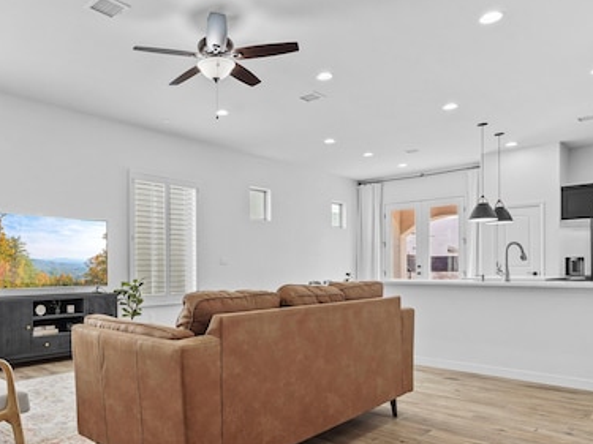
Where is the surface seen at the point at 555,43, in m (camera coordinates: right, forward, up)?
(2.13, 4.57, 1.48)

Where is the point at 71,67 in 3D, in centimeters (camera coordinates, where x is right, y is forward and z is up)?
(-214, 434, 147)

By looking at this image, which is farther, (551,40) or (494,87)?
(494,87)

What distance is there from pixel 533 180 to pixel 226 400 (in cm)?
746

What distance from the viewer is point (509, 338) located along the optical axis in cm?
504

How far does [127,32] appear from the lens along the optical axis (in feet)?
12.5

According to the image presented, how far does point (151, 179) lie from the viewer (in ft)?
20.8

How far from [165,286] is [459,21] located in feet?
14.9

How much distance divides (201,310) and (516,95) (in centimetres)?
494

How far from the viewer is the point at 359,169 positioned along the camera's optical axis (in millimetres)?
9593

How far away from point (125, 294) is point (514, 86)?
4.95 meters

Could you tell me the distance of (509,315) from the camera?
5068 millimetres

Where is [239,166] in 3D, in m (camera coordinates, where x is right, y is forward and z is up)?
(-0.98, 7.85, 0.89)

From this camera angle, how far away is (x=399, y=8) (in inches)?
150

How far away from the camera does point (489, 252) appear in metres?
8.65

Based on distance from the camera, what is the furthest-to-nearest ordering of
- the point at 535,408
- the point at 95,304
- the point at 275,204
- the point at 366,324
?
the point at 275,204 → the point at 95,304 → the point at 535,408 → the point at 366,324

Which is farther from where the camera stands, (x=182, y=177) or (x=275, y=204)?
(x=275, y=204)

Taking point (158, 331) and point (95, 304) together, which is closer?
point (158, 331)

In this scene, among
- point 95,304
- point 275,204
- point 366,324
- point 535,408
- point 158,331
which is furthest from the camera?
point 275,204

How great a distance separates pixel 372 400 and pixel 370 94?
3507 mm

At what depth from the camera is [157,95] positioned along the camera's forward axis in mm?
5191

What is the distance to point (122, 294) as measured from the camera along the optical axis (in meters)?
5.67

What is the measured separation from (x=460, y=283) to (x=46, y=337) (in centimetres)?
449
